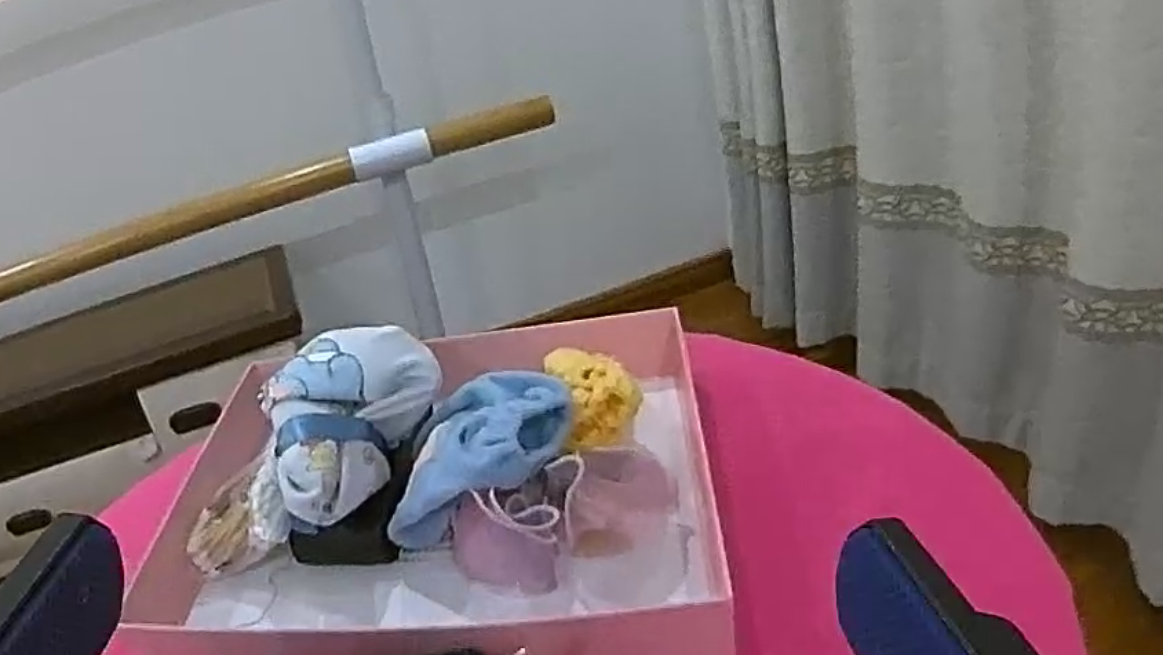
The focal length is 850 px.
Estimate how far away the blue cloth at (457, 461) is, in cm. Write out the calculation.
Actual size ≈ 10.9 cm
Opposite edges: (394, 511), (560, 381)
Size in the image = √((560 − 394)² + (511 − 381)²) = 211 px
Depth = focal length × actual size ÷ size in the image = 850 × 10.9 ÷ 211 = 43.9 cm
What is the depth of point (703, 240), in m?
2.092
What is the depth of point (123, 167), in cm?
160.5
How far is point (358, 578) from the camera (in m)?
0.433
